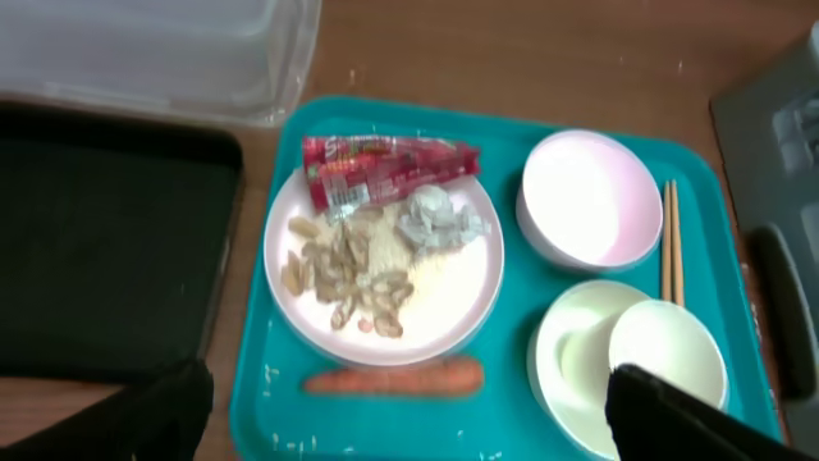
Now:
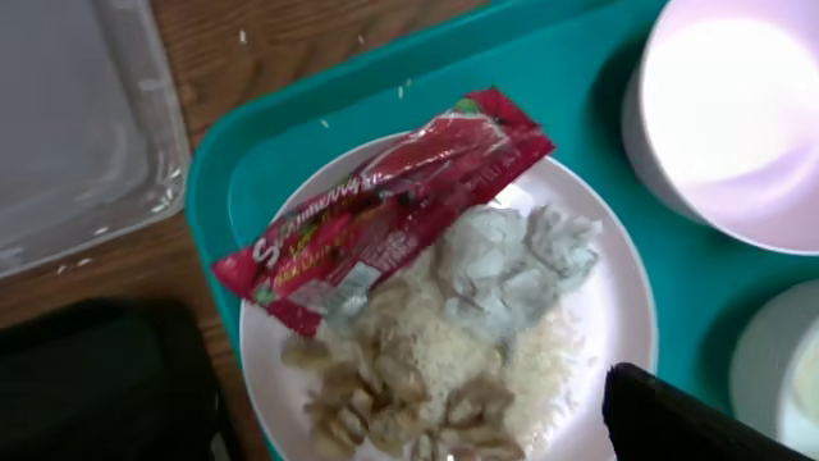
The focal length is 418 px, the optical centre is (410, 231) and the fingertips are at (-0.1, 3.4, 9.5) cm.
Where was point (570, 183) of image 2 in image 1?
[482, 199]
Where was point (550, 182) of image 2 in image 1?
[473, 197]
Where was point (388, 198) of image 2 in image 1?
[399, 153]
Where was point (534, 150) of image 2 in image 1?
[471, 169]
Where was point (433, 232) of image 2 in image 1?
[407, 192]
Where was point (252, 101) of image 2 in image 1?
[349, 96]
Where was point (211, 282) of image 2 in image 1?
[277, 163]
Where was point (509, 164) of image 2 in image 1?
[459, 168]
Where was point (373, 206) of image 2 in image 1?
[390, 154]
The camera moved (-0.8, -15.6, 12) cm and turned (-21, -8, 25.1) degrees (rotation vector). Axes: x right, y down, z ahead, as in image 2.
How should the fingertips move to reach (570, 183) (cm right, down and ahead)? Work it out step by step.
In image 1: (482, 199)
Lens distortion: small
Corrected for the turn = (482, 199) rotated by (21, 8, -25.1) degrees = (494, -14)
Disparity in y = -14 - 183 = -197 px
Pixels from centre = -14 - 231 = -245 px
Depth = (focal length * move down - pixels from centre * move ahead) / disparity = (418 * (-15.6) - (-245) * 12) / (-197) = (-6520.8 - (-2940)) / (-197) = -3580.8 / (-197) = 18.2 cm
Right of the camera = (x - centre x) * depth / focal length = (570 - 410) * 18.2 / 418 = 7.0 cm
Down from the camera = (y - centre y) * depth / focal length = (183 - 231) * 18.2 / 418 = -2.1 cm
Offset = (right, down, depth) - fingertips = (7.0, -2.1, 18.2) - (-0.1, 3.4, 9.5) = (7.1, -5.5, 8.7) cm
Between the fingers? no
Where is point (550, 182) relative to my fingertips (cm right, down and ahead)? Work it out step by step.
In image 1: (473, 197)
Lens distortion: small
Corrected for the turn = (473, 197) rotated by (21, 8, -25.1) degrees = (484, -11)
Disparity in y = -11 - 182 = -193 px
Pixels from centre = -11 - 231 = -242 px
Depth = (focal length * move down - pixels from centre * move ahead) / disparity = (418 * (-15.6) - (-242) * 12) / (-193) = (-6520.8 - (-2904)) / (-193) = -3616.8 / (-193) = 18.7 cm
Right of the camera = (x - centre x) * depth / focal length = (550 - 410) * 18.7 / 418 = 6.3 cm
Down from the camera = (y - centre y) * depth / focal length = (182 - 231) * 18.7 / 418 = -2.2 cm
Offset = (right, down, depth) - fingertips = (6.3, -2.2, 18.7) - (-0.1, 3.4, 9.5) = (6.4, -5.6, 9.2) cm
Between the fingers? no
